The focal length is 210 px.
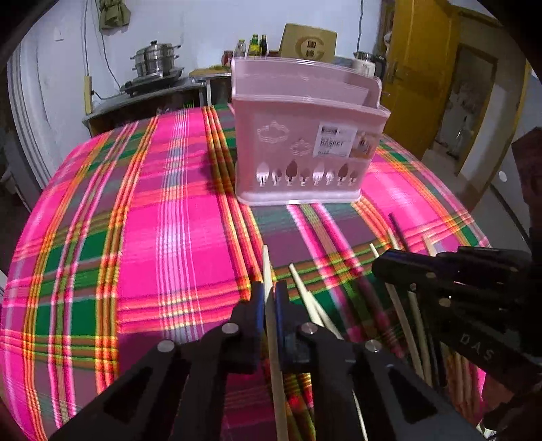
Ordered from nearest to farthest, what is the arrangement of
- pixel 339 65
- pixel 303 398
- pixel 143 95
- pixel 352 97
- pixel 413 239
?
pixel 303 398 < pixel 352 97 < pixel 413 239 < pixel 143 95 < pixel 339 65

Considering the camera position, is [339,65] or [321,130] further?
[339,65]

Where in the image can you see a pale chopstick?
(267, 271)

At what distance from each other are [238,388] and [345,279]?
4.62 inches

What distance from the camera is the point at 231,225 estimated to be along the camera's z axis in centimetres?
19.0

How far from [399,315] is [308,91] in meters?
0.216

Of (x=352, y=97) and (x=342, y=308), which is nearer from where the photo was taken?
(x=342, y=308)

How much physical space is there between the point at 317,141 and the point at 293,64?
0.364ft

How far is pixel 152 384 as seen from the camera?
45mm

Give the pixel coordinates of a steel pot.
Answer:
(154, 62)

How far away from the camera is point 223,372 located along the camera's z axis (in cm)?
6.1

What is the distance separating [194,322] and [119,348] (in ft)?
0.224

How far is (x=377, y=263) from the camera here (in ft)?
0.434

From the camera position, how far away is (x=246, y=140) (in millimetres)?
161

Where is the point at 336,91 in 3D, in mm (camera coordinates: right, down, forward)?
(69, -142, 166)

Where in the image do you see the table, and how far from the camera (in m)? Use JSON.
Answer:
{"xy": [152, 220], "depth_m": 0.189}

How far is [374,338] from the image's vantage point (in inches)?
5.05

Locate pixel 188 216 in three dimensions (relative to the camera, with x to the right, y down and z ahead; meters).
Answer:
(-0.078, -0.016, 0.195)

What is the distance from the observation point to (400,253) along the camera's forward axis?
129 millimetres

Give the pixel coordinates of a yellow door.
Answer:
(416, 68)

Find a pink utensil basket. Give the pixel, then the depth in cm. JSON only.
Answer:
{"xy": [305, 142], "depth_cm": 16.6}

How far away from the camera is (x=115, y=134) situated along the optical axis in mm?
357
